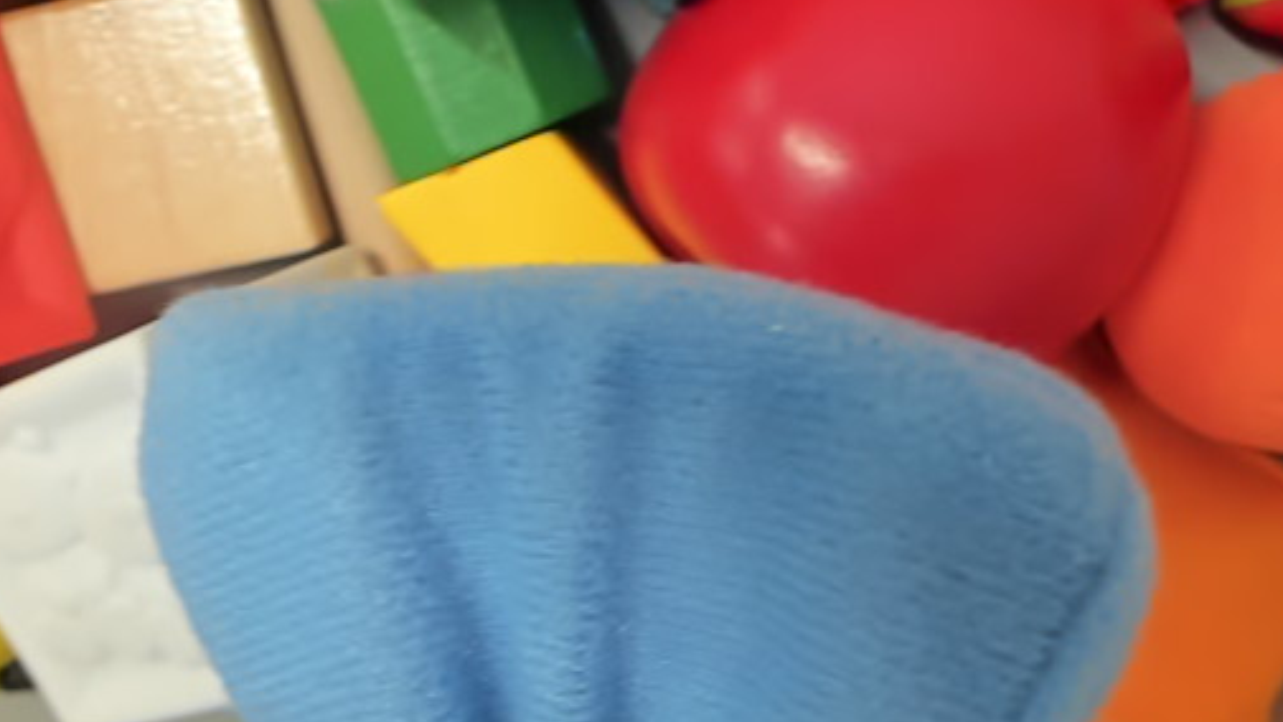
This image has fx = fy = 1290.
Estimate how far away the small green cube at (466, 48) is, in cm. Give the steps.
Physical span ≈ 3.6 cm
Opposite edges: (362, 93), (575, 3)
Span in pixels = √((575 − 362)² + (93 − 3)²) = 231 px
Distance from the camera = focal length × physical span ÷ span in pixels = 1290 × 3.6 ÷ 231 = 20.1 cm
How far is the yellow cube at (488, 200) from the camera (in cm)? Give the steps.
Physical span ≈ 3.6 cm
Opposite edges: (382, 203), (613, 197)
Span in pixels = √((613 − 382)² + (203 − 197)²) = 231 px
Distance from the camera = focal length × physical span ÷ span in pixels = 1290 × 3.6 ÷ 231 = 20.1 cm
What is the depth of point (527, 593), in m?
0.084
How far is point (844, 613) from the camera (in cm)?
8.0
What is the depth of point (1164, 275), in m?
0.195
